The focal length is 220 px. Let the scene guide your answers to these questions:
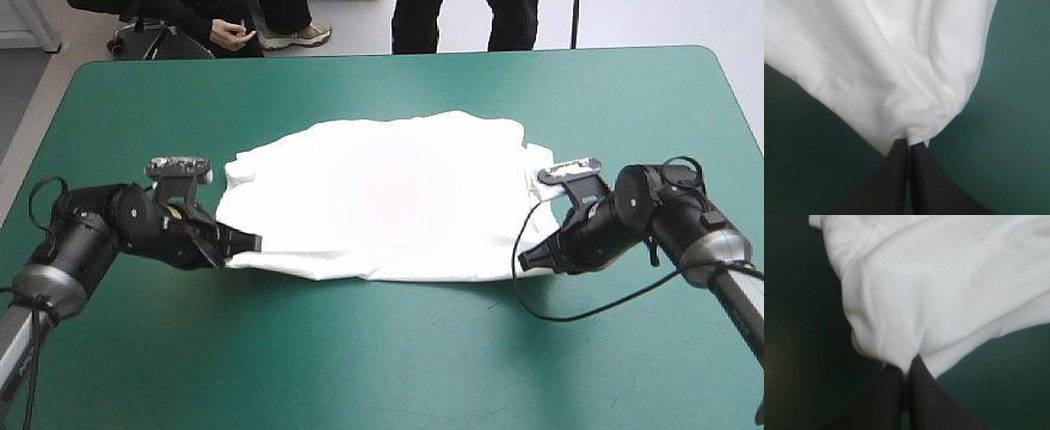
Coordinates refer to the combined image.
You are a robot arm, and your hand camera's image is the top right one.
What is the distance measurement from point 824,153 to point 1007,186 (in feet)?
0.518

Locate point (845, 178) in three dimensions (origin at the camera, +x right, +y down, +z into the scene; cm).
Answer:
(-5.4, 7.2, 19.8)

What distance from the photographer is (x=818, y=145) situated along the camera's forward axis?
0.199 meters

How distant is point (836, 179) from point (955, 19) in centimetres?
16.9

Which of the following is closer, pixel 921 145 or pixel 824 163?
pixel 921 145

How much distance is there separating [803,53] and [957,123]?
0.454 feet

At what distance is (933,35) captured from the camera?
0.174 m

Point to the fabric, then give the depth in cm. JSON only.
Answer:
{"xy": [876, 58], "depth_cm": 16.4}

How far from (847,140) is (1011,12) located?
17.4 cm

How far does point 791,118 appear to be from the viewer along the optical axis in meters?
0.200

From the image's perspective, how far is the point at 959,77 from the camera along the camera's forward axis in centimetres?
16.6

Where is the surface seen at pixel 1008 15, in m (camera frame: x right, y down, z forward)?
(0.082, -0.065, 0.179)

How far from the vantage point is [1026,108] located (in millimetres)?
177

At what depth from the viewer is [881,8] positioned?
0.179m

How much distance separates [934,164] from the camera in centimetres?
9.2

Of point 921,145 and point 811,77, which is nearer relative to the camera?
point 921,145

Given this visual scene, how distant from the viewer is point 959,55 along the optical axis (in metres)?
0.170
